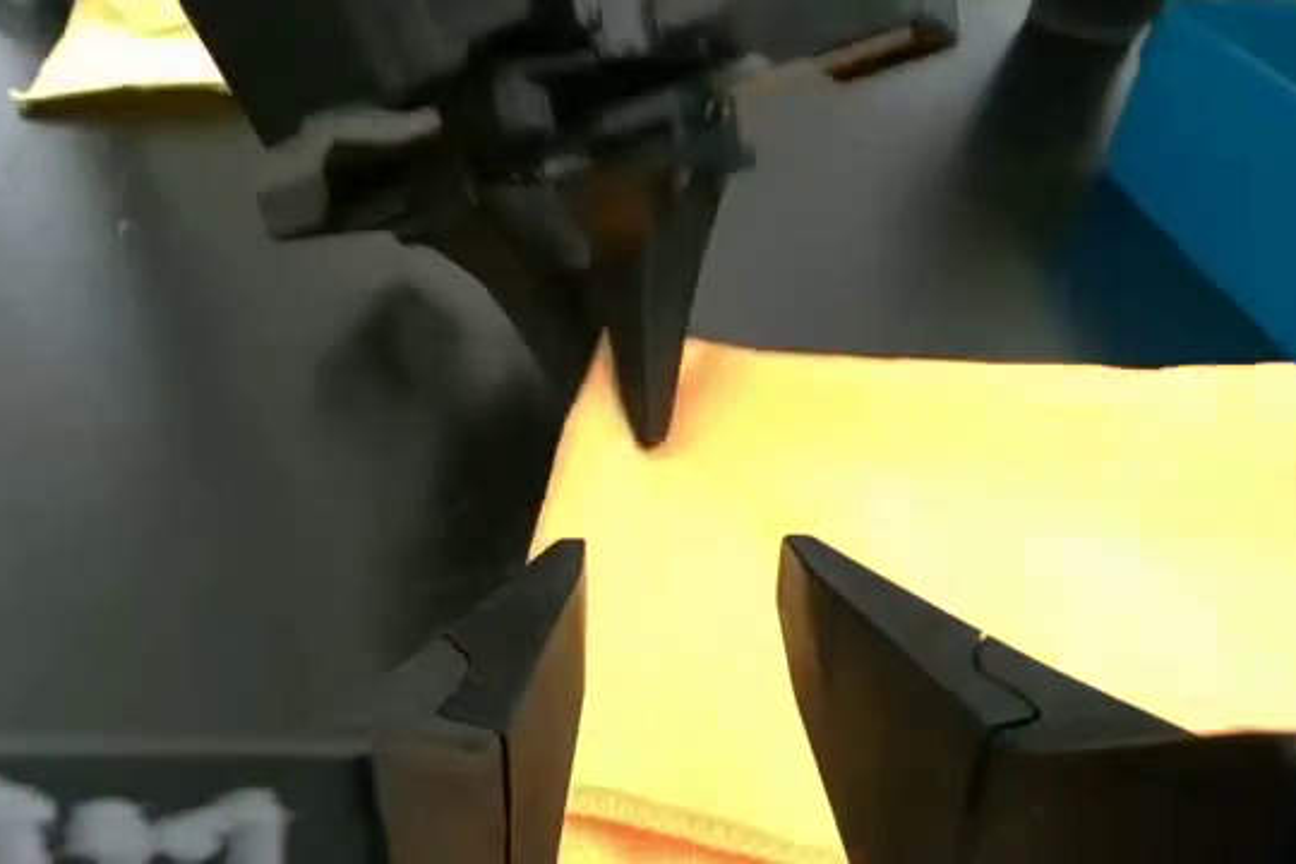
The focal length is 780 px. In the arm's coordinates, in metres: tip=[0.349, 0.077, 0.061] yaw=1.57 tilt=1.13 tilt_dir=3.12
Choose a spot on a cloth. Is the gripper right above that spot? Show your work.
Cloth: at (987, 502)
Where the gripper would land: (649, 748)
Offset right in the image ≈ 0.090 m
Offset up in the image ≈ 0.064 m
Image right, in the arm's axes = (cos(yaw), sin(yaw)) = (cos(1.57), sin(1.57)) = (0.001, 1.000)
Image up, in the arm's axes = (-sin(yaw), cos(yaw)) = (-1.000, 0.001)
Move = offset right × image right + offset up × image up = 0.090 × (0.001, 1.000) + 0.064 × (-1.000, 0.001) = (-0.064, 0.090) m
Goal = tip + move = (0.349, 0.077) + (-0.064, 0.090) = (0.285, 0.167) m
Length of the move = √((-0.064)² + 0.090²) = 0.110 m
Lined up (within 0.02 m)? 0.110 ≥ 0.02, so no
